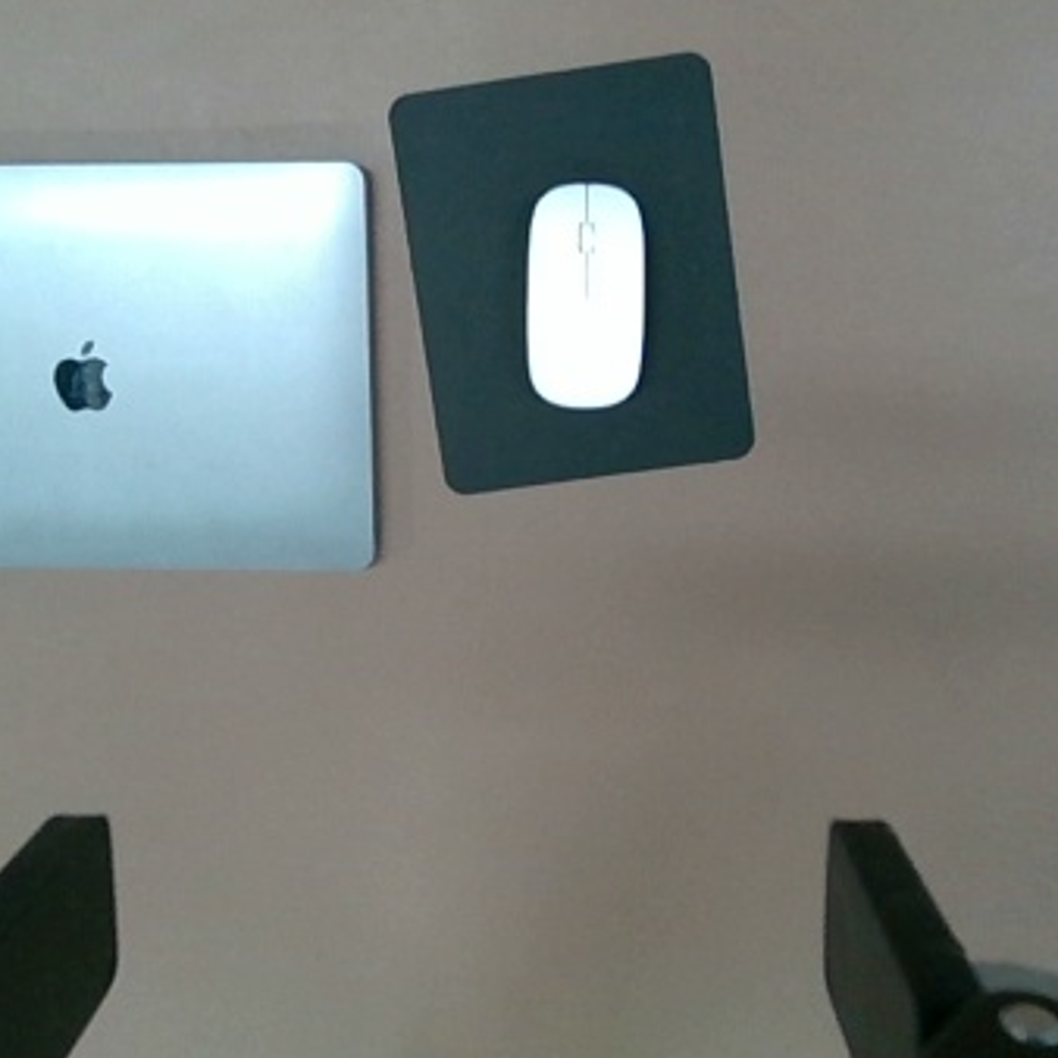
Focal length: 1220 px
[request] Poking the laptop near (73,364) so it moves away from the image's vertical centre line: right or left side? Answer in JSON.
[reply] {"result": "right"}
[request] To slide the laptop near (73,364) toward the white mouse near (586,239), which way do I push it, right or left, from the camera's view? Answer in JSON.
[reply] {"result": "right"}
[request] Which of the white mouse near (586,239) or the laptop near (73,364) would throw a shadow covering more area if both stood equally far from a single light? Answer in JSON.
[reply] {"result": "the laptop"}
